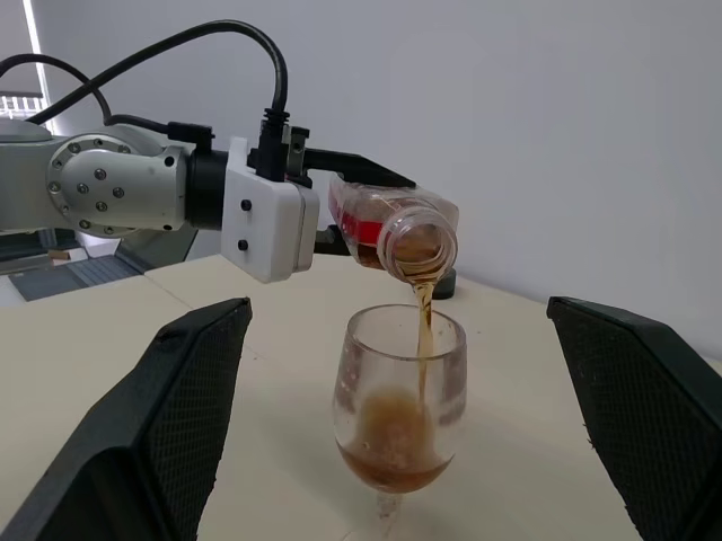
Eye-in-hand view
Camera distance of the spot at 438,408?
0.22 meters
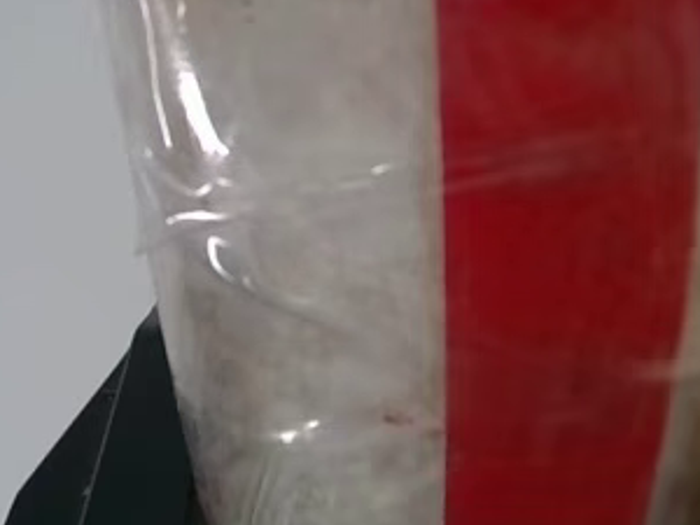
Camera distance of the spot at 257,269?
0.06 meters
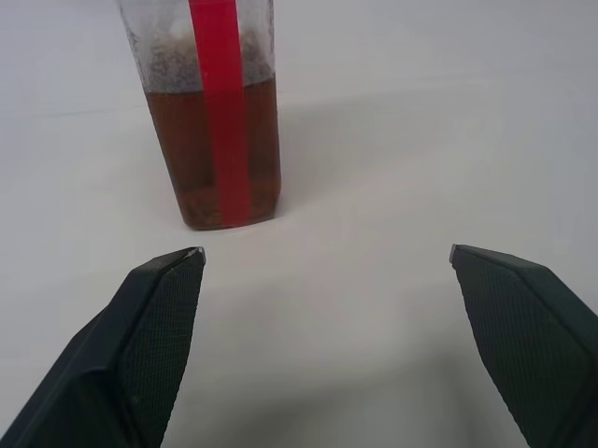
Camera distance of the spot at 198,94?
0.12 meters
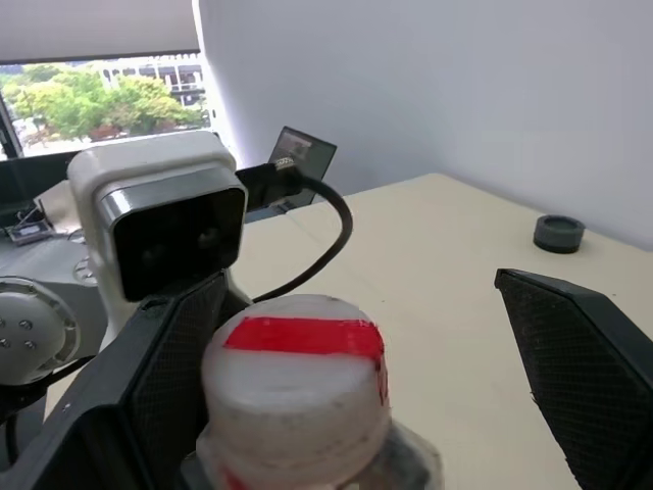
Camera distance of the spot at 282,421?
0.07 meters
